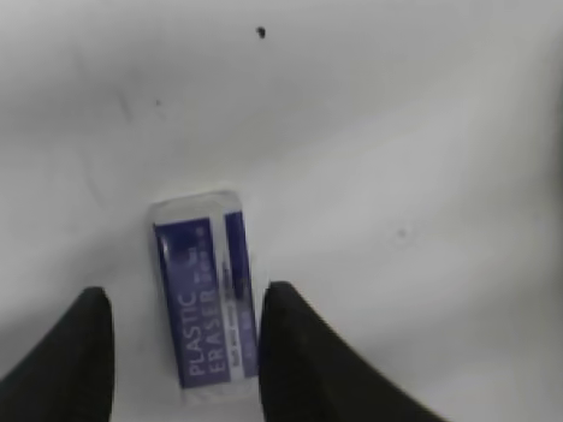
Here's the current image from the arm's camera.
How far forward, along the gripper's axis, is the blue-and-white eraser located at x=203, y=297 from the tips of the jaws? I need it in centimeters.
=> 1.0
